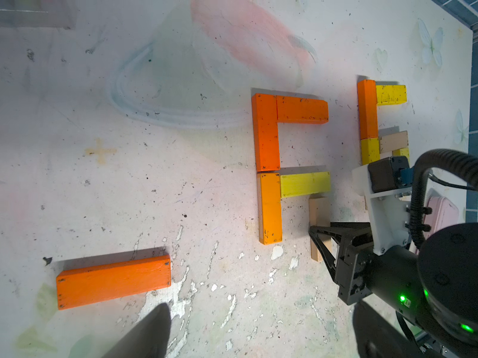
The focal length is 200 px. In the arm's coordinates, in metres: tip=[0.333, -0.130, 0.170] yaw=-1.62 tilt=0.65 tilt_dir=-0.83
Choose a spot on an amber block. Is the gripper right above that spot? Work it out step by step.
Amber block: at (270, 217)
Going straight down, the gripper lands at: (197, 235)
Gap right in the image ≈ 0.087 m
Gap up in the image ≈ 0.015 m
Image right, in the arm's axes = (cos(yaw), sin(yaw)) = (cos(-1.62), sin(-1.62)) = (-0.049, -0.999)
Image up, in the arm's axes = (-sin(yaw), cos(yaw)) = (0.999, -0.049)
Move = gap right × image right + gap up × image up = 0.087 × (-0.049, -0.999) + 0.015 × (0.999, -0.049) = (0.011, -0.088) m
New position = tip + move = (0.333, -0.130) + (0.011, -0.088) = (0.344, -0.218) m
Distance to move = √(0.011² + (-0.088)²) = 0.089 m
Lined up (within 0.02 m)? 0.089 ≥ 0.02, so no
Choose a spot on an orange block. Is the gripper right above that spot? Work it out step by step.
Orange block: at (264, 133)
Going straight down, the gripper lands at: (197, 235)
Gap right in the image ≈ 0.078 m
Gap up in the image ≈ 0.115 m
Image right, in the arm's axes = (cos(yaw), sin(yaw)) = (cos(-1.62), sin(-1.62)) = (-0.049, -0.999)
Image up, in the arm's axes = (-sin(yaw), cos(yaw)) = (0.999, -0.049)
Move = gap right × image right + gap up × image up = 0.078 × (-0.049, -0.999) + 0.115 × (0.999, -0.049) = (0.111, -0.084) m
New position = tip + move = (0.333, -0.130) + (0.111, -0.084) = (0.444, -0.214) m
Distance to move = √(0.111² + (-0.084)²) = 0.139 m
Lined up (within 0.02 m)? 0.139 ≥ 0.02, so no
